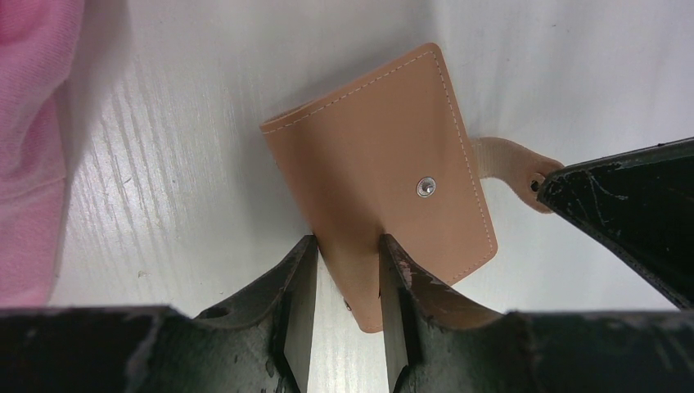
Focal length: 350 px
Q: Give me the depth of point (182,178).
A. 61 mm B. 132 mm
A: B
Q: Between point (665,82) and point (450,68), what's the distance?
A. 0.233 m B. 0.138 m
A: B
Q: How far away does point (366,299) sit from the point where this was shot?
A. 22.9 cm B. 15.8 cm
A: B
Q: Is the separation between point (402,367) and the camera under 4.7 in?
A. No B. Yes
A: B
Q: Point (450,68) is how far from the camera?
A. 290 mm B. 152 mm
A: B
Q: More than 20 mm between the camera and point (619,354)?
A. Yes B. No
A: A
